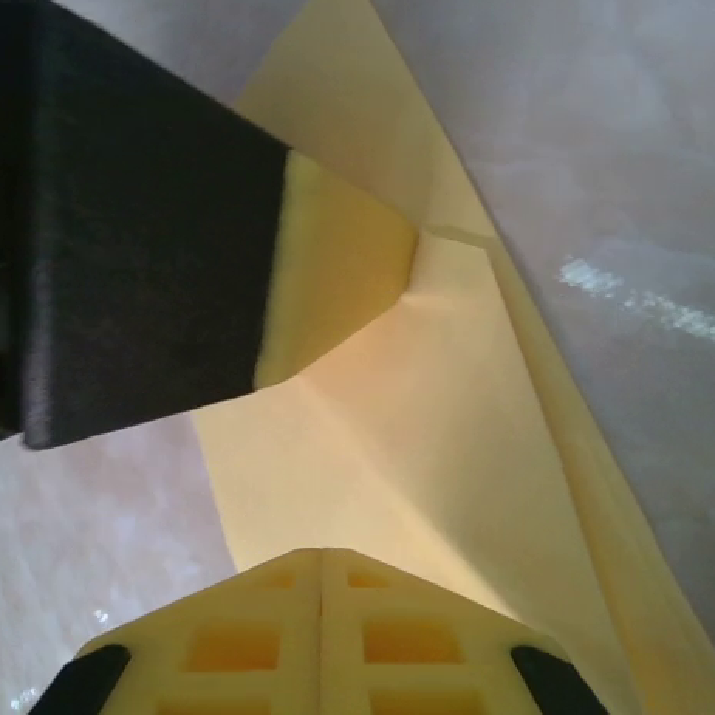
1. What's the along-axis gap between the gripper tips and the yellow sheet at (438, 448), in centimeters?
Roughly 2.7 centimeters ahead of the tips.
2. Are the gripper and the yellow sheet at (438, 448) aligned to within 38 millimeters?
Yes
